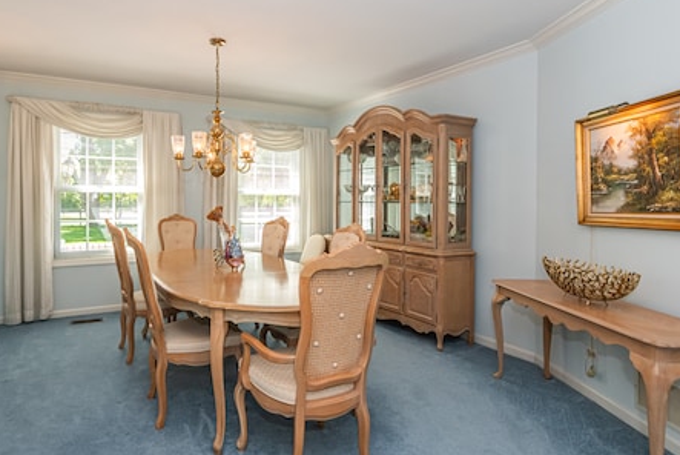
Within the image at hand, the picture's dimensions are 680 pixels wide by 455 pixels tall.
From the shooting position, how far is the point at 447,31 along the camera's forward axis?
130 inches

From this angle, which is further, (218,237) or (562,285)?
(218,237)

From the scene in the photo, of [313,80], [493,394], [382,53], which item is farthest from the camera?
[313,80]

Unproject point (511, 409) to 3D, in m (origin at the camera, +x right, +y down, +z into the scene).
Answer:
(1.03, 1.11, 2.87)

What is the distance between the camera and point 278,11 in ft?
9.22

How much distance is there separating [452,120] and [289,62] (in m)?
1.55

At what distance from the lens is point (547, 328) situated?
3.34 metres

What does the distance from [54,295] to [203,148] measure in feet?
8.61

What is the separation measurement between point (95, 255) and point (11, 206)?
3.19ft

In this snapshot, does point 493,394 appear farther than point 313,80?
No

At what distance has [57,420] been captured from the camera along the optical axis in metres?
2.37

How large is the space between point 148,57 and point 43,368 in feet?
8.82

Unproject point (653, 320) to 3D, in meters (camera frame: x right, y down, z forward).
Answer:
(1.49, 0.44, 2.33)

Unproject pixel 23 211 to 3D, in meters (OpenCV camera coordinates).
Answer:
(-3.20, -0.16, 3.99)

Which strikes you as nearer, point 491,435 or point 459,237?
point 491,435

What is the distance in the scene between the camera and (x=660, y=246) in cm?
259

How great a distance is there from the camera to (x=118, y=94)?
177 inches

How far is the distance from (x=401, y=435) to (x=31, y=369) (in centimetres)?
269

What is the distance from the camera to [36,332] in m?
3.83

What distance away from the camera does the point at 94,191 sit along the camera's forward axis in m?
4.49

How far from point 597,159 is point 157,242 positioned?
4.15m

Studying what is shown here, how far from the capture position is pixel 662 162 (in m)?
2.53

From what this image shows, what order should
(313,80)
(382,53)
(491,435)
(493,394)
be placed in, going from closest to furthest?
1. (491,435)
2. (493,394)
3. (382,53)
4. (313,80)
